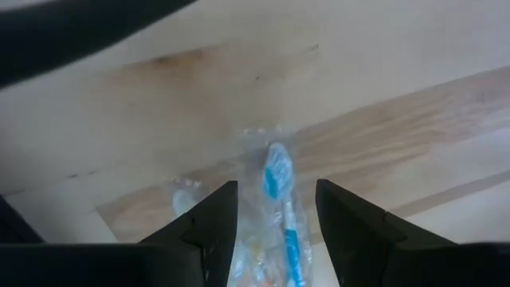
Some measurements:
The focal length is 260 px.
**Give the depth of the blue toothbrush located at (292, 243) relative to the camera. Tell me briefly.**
172 mm or so.

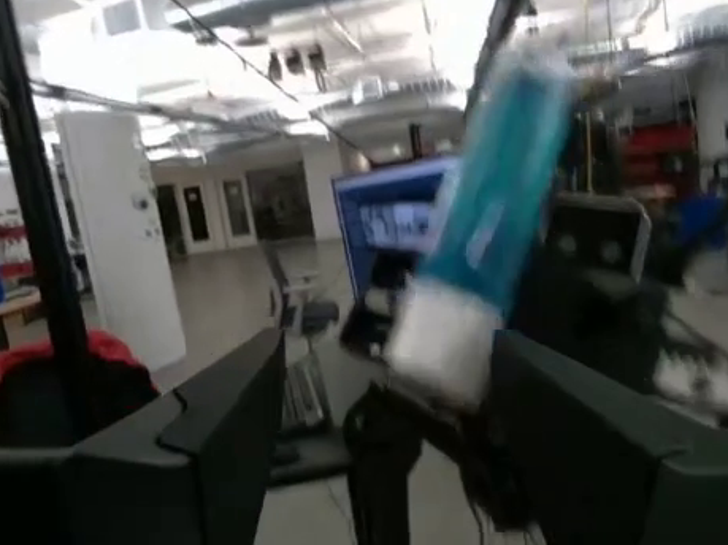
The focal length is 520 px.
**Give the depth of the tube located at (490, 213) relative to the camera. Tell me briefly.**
117 mm or so.

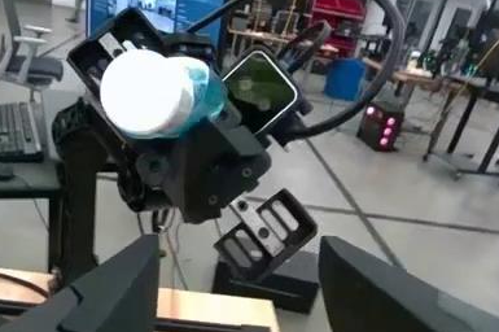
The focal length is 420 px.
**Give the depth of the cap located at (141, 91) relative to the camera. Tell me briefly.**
178 mm or so.

